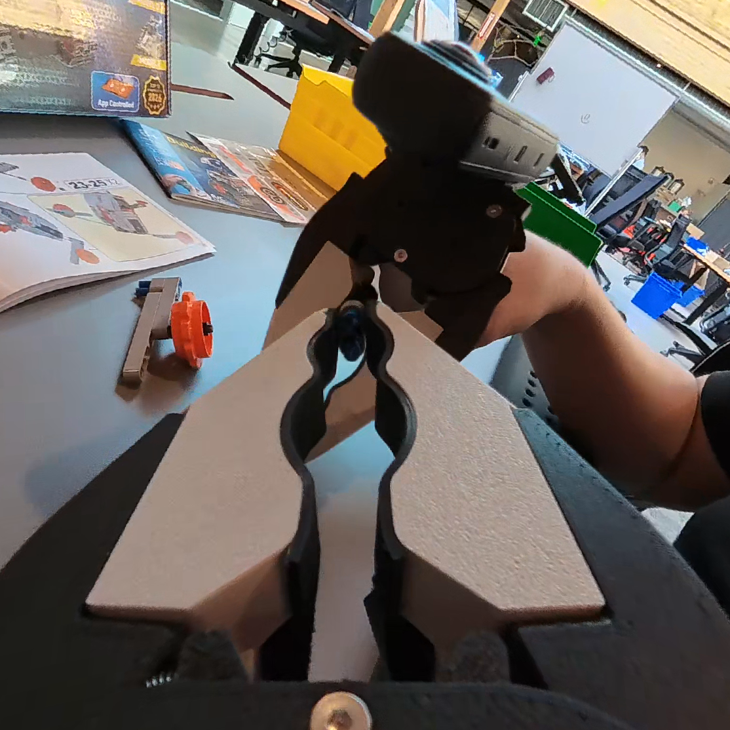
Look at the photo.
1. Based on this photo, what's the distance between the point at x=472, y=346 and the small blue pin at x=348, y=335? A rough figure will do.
The distance is about 4 inches.
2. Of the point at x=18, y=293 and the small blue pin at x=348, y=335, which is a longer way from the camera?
The point at x=18, y=293 is the farther one.
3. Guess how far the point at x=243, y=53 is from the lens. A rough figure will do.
Maybe 127 inches.
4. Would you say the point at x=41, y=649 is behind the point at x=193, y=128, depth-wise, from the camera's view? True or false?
false
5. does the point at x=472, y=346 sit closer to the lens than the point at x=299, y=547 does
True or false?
false
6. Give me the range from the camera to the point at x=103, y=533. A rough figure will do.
The camera is 3 inches from the point at x=103, y=533.
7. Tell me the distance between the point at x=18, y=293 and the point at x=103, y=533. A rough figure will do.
roughly 9 inches
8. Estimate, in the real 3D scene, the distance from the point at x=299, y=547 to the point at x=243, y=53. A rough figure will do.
I get 149 inches.
